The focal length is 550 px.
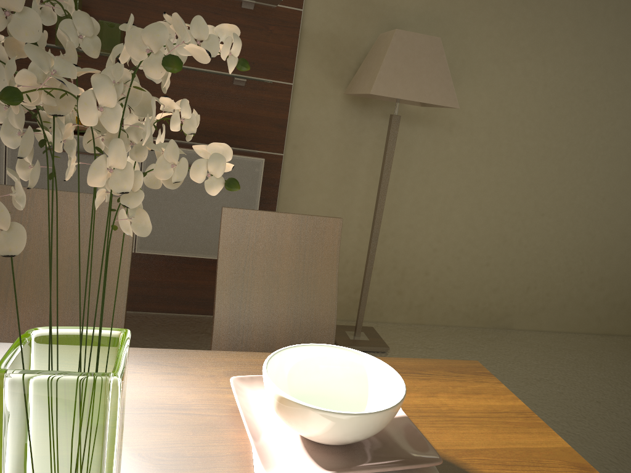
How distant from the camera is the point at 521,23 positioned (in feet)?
11.1

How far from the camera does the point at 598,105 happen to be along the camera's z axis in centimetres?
365

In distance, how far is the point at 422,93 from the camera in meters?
2.80

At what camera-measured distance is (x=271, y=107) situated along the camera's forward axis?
3147 millimetres

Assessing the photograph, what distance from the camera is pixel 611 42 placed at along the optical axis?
3564mm

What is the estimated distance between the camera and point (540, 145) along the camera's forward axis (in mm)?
3632

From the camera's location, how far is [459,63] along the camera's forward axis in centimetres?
337

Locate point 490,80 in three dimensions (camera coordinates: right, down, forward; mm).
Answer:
(1101, -984, 3443)

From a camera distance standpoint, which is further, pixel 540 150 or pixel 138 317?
pixel 540 150

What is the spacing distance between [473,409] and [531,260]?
119 inches

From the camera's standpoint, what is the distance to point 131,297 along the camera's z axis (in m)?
3.24

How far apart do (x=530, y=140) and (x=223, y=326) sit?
2.83m

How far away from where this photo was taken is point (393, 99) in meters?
3.26

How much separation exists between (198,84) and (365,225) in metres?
1.33

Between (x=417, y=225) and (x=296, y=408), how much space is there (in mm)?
2897

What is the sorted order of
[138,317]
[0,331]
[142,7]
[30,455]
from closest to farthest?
[30,455], [0,331], [142,7], [138,317]

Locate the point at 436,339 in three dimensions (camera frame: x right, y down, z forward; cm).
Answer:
(79, 67, 356)

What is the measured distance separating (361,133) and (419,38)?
0.70 m

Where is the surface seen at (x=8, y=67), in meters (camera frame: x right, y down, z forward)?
(-0.20, -0.11, 0.36)

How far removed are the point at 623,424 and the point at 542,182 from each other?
161 centimetres

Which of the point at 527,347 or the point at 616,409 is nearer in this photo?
the point at 616,409

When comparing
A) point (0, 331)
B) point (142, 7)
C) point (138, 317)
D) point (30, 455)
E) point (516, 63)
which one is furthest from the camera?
point (516, 63)

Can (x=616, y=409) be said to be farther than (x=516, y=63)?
No
